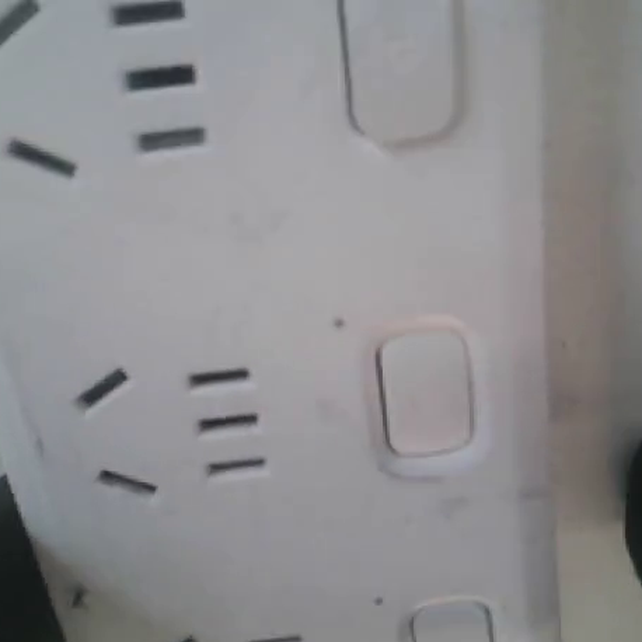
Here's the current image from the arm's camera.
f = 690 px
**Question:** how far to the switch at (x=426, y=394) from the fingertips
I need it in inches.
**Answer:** Around 1.6in, I'd say.

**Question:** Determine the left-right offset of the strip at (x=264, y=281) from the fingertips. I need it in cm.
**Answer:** From here, 1.3cm to the left.

